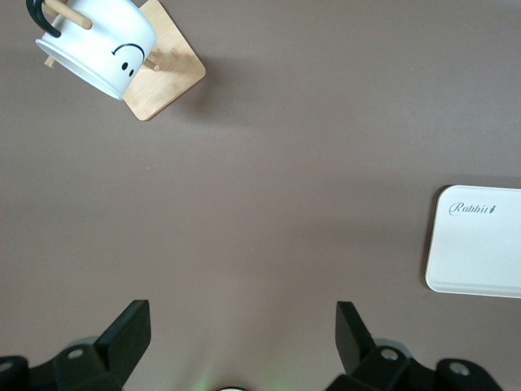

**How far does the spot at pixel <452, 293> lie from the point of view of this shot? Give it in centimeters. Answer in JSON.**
{"value_cm": 64.4}

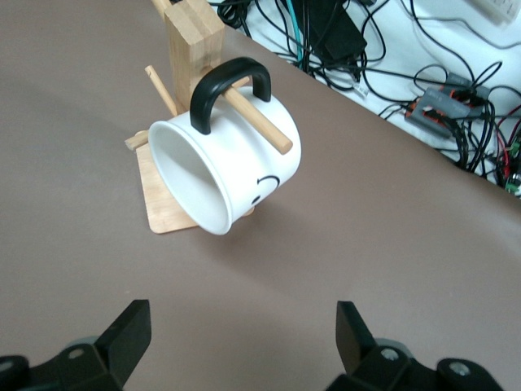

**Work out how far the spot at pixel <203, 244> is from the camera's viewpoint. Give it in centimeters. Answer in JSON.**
{"value_cm": 48.3}

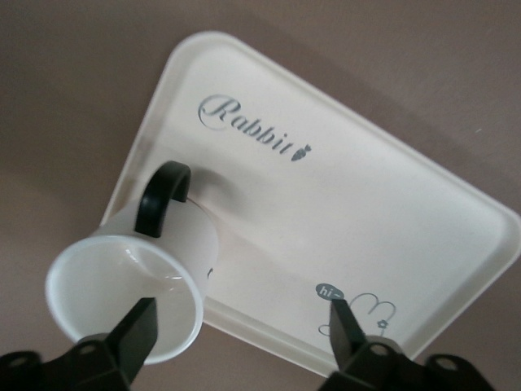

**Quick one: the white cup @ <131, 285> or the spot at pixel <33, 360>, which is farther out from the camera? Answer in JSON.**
{"value": "white cup @ <131, 285>"}

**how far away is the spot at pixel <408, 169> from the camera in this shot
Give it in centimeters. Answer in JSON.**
{"value_cm": 23.9}

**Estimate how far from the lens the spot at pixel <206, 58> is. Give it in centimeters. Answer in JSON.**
{"value_cm": 21.6}

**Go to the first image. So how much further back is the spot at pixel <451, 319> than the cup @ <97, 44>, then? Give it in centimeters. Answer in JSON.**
{"value_cm": 34.2}

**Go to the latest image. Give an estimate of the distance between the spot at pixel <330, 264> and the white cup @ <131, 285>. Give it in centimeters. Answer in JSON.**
{"value_cm": 16.6}

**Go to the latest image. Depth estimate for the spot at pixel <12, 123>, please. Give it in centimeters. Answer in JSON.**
{"value_cm": 24.1}

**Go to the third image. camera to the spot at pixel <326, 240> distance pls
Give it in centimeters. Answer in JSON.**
{"value_cm": 26.3}

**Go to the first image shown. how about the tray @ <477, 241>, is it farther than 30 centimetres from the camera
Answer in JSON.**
{"value": true}

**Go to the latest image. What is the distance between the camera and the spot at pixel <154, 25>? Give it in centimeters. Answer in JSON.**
{"value_cm": 21.4}

